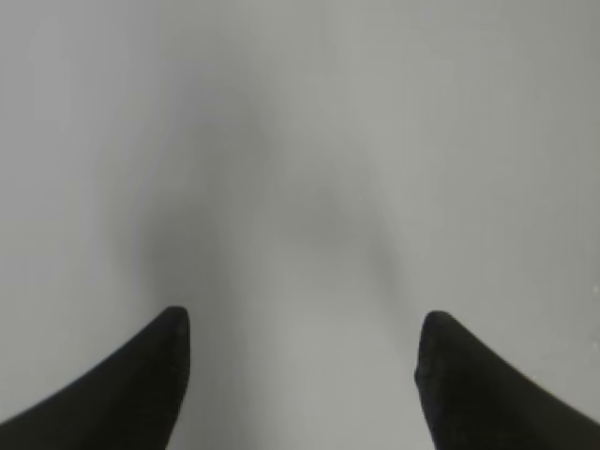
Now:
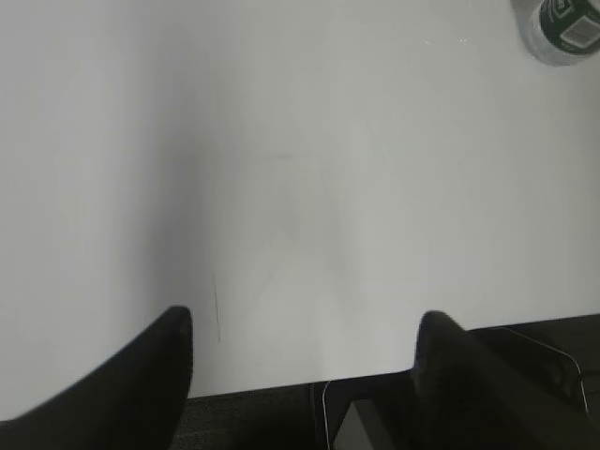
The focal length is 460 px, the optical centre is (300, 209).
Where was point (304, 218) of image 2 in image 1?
out of view
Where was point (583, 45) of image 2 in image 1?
out of view
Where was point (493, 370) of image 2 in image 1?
on the gripper
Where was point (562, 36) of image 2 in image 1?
out of view
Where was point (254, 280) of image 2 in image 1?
out of view
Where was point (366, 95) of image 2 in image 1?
out of view
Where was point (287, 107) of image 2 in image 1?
out of view
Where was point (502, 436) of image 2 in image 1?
on the gripper
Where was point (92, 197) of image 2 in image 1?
out of view
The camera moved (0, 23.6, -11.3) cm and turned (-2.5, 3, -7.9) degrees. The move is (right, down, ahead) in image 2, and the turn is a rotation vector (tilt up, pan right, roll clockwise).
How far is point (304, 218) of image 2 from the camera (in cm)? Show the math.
Same point in image 1: out of view, so can't triangulate
Depth ≈ 35.5 cm
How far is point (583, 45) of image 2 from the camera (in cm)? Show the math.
Same point in image 1: out of view, so can't triangulate
Depth ≈ 33.2 cm
